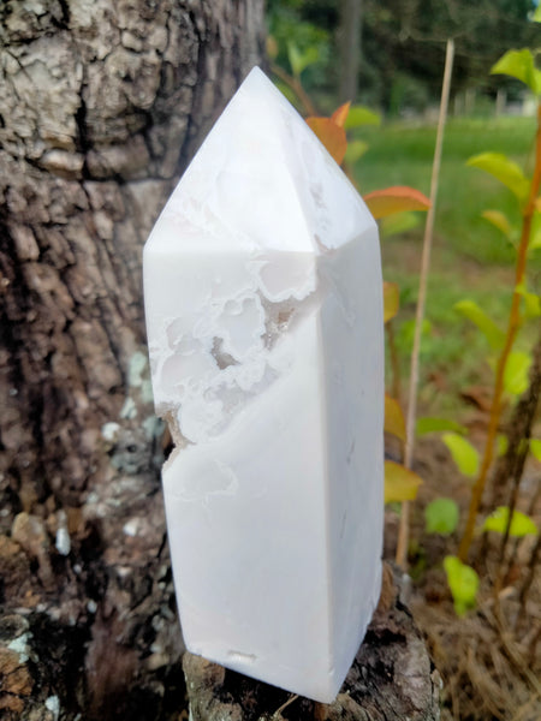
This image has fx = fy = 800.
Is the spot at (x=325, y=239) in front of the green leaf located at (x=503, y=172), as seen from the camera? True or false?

True

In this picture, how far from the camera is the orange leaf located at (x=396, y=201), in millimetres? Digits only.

375

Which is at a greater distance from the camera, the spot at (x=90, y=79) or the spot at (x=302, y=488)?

spot at (x=90, y=79)

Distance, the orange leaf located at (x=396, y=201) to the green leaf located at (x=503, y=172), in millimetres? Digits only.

68

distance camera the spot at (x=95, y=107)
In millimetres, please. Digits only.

372

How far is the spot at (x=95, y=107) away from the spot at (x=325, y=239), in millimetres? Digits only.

143

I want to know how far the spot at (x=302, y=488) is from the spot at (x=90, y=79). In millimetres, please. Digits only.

209

